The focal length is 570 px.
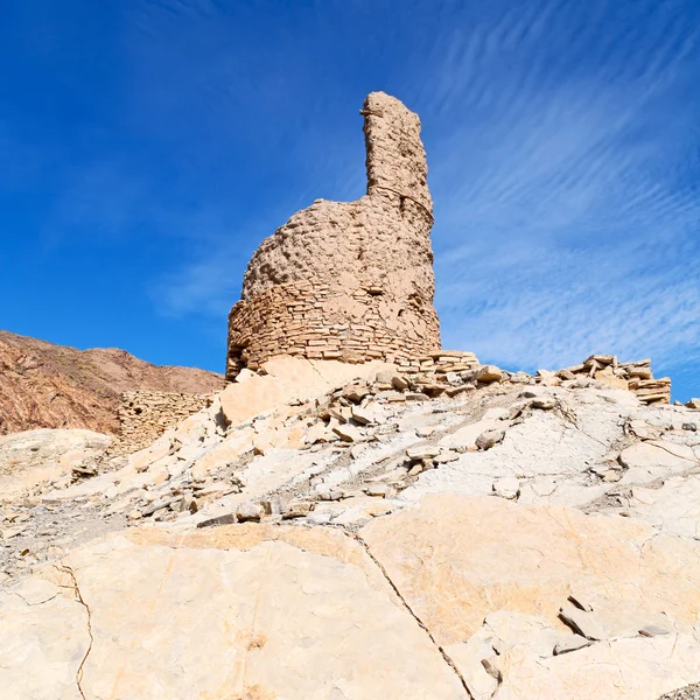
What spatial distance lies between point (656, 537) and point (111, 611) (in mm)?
3085

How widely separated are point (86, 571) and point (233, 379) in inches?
309

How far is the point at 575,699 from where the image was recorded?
226 centimetres

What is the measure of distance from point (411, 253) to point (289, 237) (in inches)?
93.8

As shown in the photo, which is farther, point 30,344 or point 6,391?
point 30,344

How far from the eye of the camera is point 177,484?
22.1 ft

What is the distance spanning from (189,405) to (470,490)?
522 inches

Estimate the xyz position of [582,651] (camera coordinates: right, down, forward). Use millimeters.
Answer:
(1008, 1306, 2457)

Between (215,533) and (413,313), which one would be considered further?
(413,313)

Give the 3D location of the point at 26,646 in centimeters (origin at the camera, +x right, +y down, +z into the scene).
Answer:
(-156, 143, 272)

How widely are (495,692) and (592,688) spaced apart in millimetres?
388

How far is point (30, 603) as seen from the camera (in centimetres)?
309

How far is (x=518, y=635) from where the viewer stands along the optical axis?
2633 mm

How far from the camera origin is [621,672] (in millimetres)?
2357

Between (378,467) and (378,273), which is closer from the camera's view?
(378,467)

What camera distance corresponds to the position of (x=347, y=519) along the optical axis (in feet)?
12.5

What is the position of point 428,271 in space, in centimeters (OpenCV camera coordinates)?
(160, -160, 1155)

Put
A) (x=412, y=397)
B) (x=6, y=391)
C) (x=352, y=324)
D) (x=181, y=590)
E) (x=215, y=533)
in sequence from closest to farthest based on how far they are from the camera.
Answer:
(x=181, y=590), (x=215, y=533), (x=412, y=397), (x=352, y=324), (x=6, y=391)

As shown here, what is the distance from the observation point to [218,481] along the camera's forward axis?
20.1 ft

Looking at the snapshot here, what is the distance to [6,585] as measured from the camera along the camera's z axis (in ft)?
11.8

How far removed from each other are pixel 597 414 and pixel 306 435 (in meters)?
3.11

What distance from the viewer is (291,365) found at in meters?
9.57

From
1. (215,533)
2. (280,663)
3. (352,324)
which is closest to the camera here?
(280,663)
